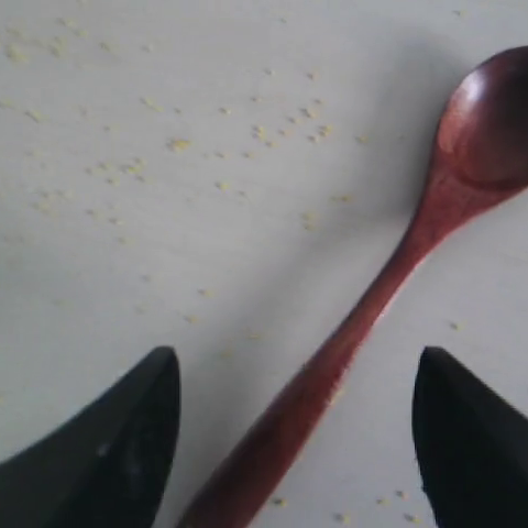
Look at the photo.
Move the end effector until it points at the spoon at (510,118) — how far in each direction, sideways and vertical?
A: 2.7 in to the left, 1.9 in down
B: 2.7 in to the left, 1.9 in up
C: 2.7 in to the right, 1.9 in up
D: 2.7 in to the right, 1.9 in down
Answer: C
